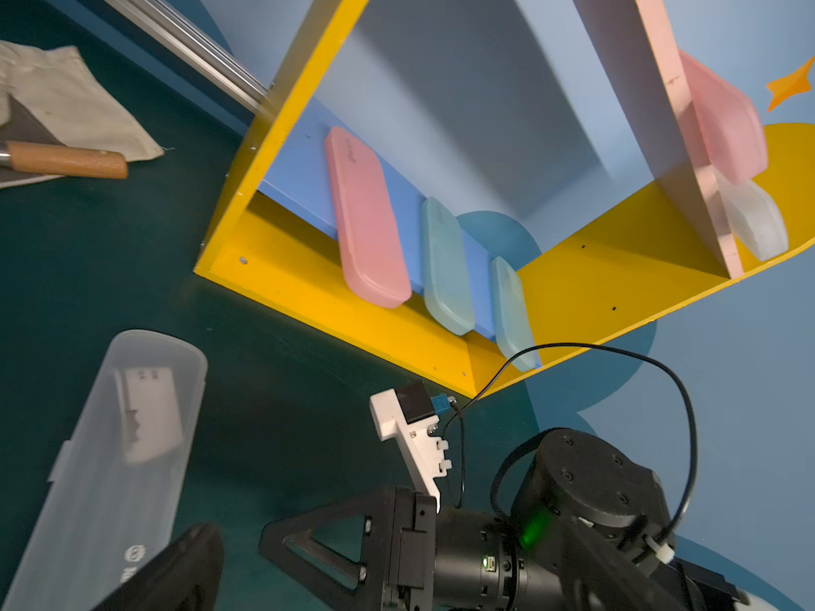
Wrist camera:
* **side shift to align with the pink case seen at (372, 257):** Left 1.8 cm
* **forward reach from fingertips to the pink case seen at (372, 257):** 25.2 cm
